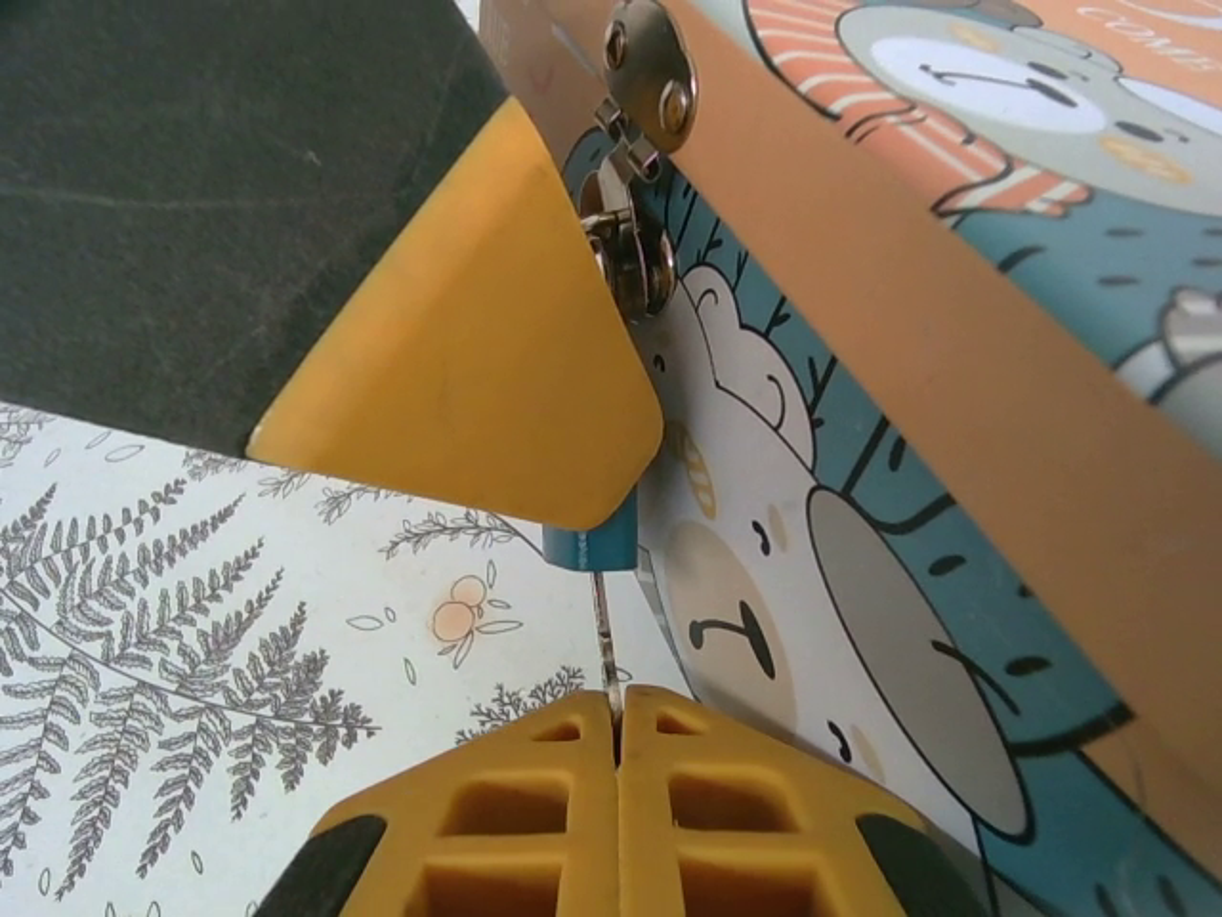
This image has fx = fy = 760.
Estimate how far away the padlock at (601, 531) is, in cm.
9.0
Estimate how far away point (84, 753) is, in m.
0.172
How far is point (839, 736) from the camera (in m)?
0.073
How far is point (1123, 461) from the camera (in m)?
0.039
